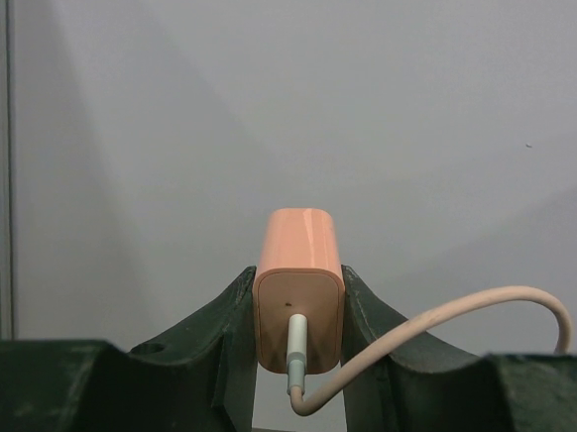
* **distance camera to the spot at (403, 60):** 56 cm.
* **distance camera to the spot at (175, 351):** 7 cm.
* **distance camera to the spot at (391, 238):** 67 cm.
* **distance camera to the spot at (208, 295):** 70 cm.
* **distance camera to the spot at (485, 80):** 57 cm.
* **distance camera to the spot at (192, 223):** 65 cm.
* **estimated 3D distance, the spot at (114, 126) to the spot at (208, 295):** 32 cm.
* **the spot at (114, 126) depth:** 59 cm.
